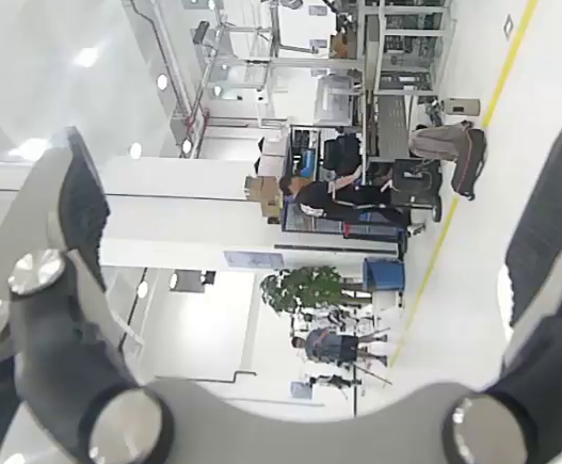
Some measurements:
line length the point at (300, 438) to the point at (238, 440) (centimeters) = 0.9
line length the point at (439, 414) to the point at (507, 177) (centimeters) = 292.5
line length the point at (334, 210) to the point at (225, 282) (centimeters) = 328.9
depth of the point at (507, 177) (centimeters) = 268.0
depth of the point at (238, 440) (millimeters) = 78
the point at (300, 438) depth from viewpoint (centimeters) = 7.8
